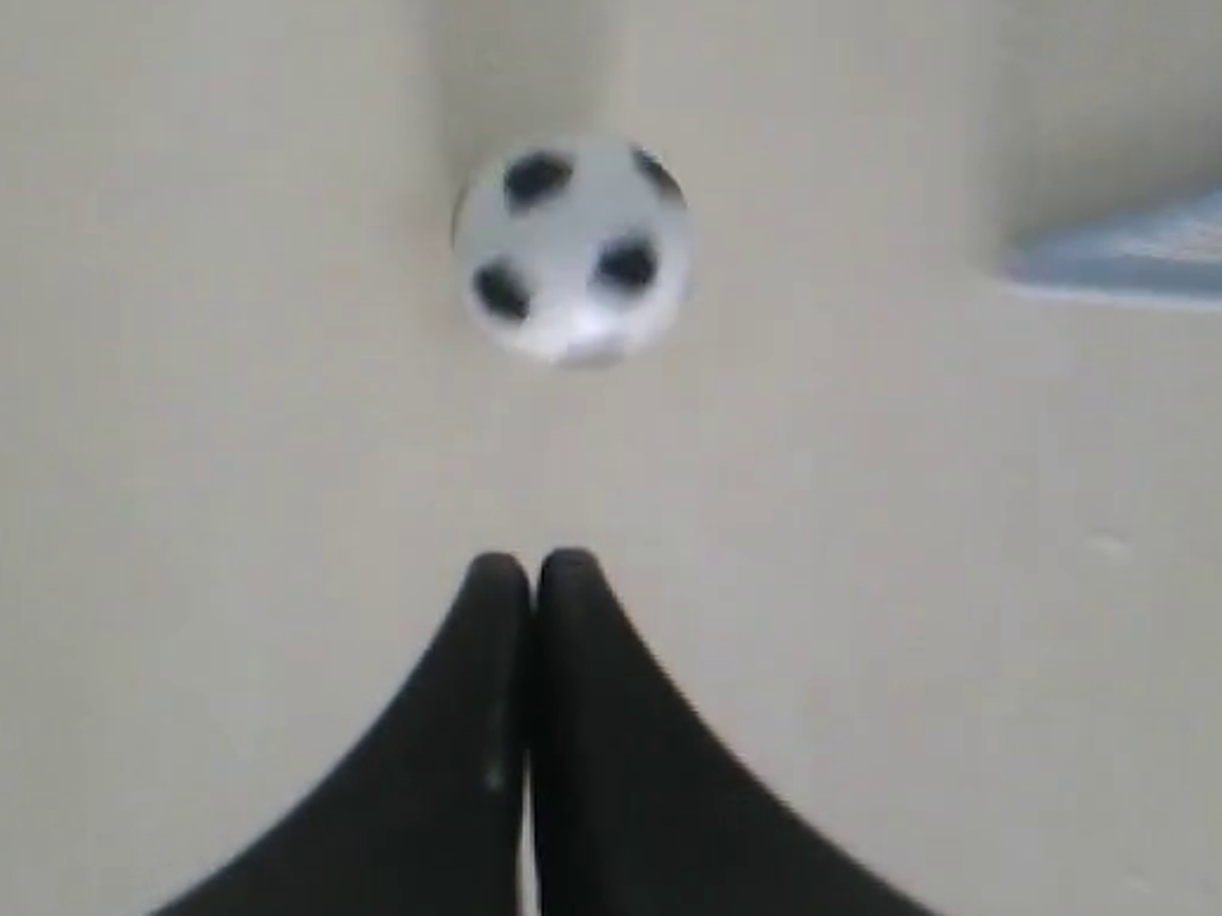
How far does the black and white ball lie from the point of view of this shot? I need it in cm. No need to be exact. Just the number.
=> 18
